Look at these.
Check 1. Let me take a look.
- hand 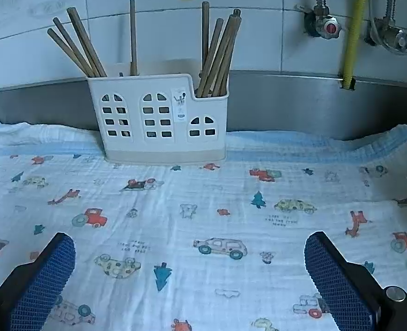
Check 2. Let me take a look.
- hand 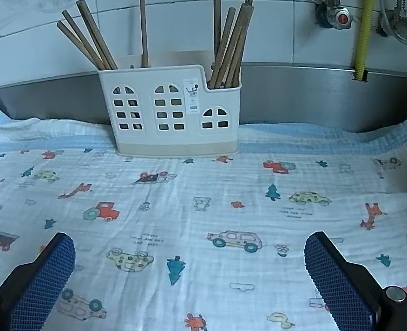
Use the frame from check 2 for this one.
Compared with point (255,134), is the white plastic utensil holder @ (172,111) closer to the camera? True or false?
true
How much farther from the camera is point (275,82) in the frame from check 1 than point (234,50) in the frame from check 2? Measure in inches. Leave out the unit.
5.8
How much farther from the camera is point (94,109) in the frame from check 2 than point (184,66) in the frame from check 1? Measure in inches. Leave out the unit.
3.7
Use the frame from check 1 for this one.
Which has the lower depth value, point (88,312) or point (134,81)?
point (88,312)
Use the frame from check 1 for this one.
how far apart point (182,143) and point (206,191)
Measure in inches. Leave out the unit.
3.2
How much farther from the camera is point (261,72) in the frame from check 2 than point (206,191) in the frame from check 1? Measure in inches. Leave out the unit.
2.5
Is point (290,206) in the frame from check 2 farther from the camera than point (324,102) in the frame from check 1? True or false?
false
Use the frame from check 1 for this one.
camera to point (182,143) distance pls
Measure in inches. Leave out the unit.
16.2
